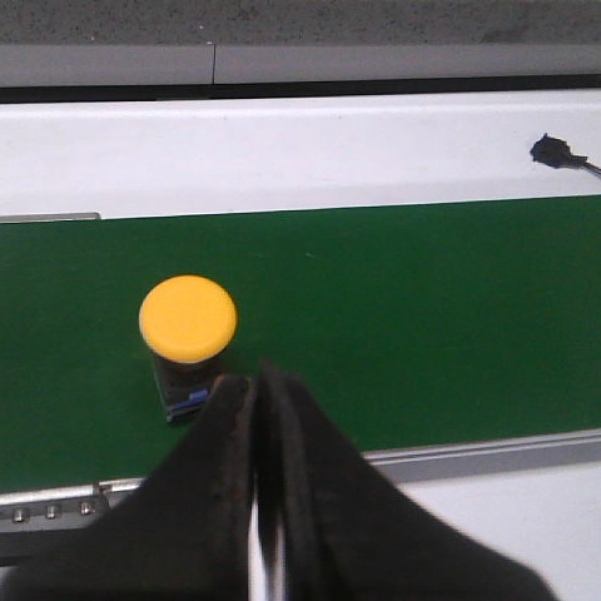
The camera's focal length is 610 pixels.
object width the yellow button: 4 cm
